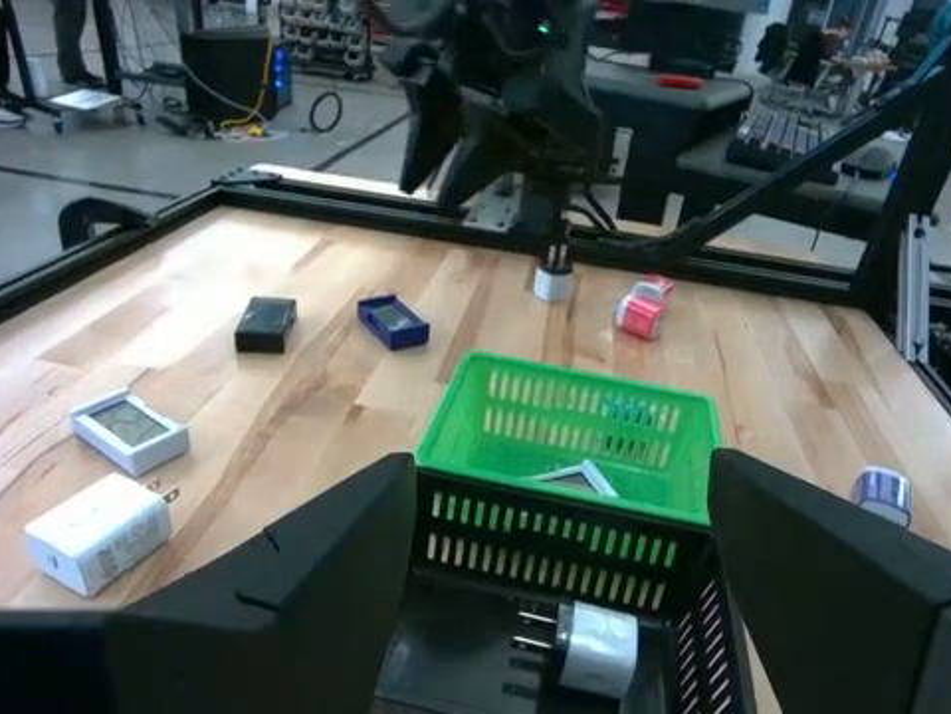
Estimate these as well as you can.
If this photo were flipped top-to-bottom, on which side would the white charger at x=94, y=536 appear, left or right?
Left.
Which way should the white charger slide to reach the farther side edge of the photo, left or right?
Right.
